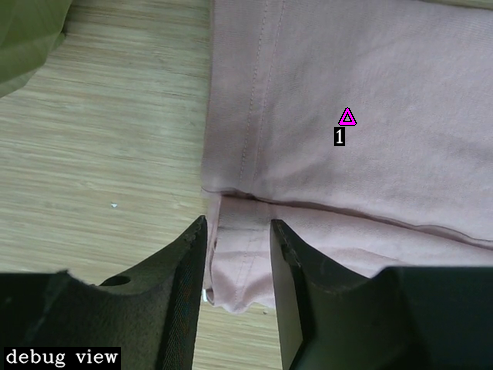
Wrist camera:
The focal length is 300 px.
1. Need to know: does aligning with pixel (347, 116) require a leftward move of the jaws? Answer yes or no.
No
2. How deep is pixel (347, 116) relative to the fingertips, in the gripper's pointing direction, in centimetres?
3.5 cm
